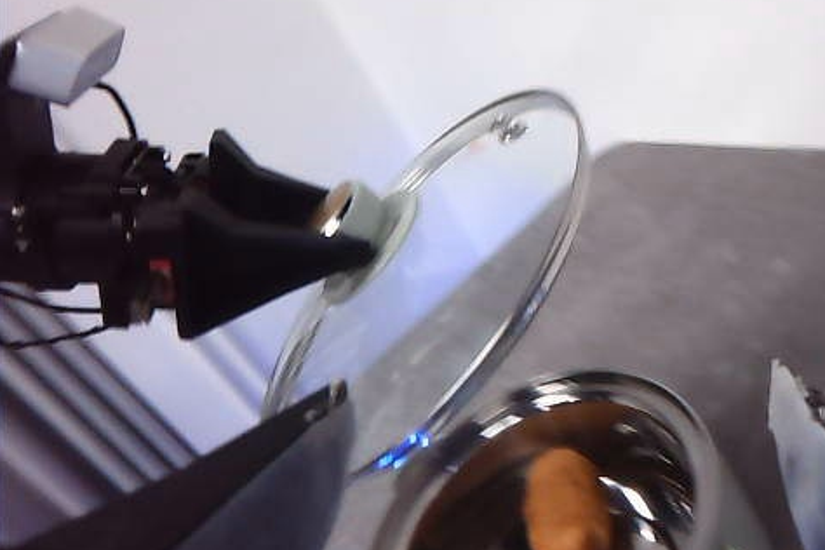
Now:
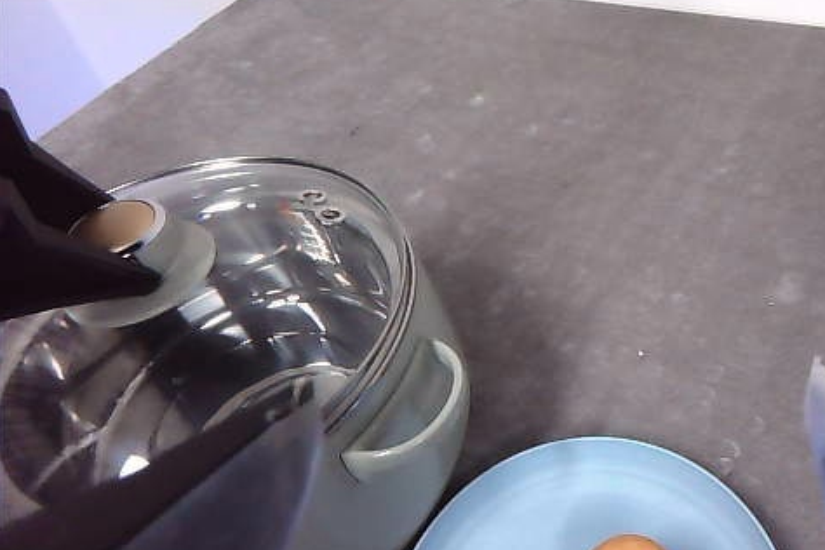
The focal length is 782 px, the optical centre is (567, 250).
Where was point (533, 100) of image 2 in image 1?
out of view
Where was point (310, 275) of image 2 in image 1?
[629, 464]
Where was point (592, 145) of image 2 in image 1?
out of view
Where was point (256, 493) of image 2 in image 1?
on the gripper
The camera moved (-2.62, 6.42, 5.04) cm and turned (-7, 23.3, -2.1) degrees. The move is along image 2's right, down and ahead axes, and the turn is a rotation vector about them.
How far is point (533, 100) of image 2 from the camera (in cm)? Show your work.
In image 1: out of view, so can't triangulate
Depth by eye: about 73.7 cm
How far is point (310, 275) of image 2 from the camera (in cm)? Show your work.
In image 1: (629, 464)
Lens distortion: small
Corrected for the turn = (629, 464) rotated by (7, -23.3, 2.1) degrees = (297, 368)
Parallax in y = 368 - 275 = 93 px
Pixels from centre = 368 - 250 = 118 px
Depth = (focal length * move down - pixels from centre * move ahead) / parallax = (782 * 6.42 - 118 * 5.04) / 93 = (5020.44 - 594.72) / 93 = 4425.72 / 93 = 47.6 cm
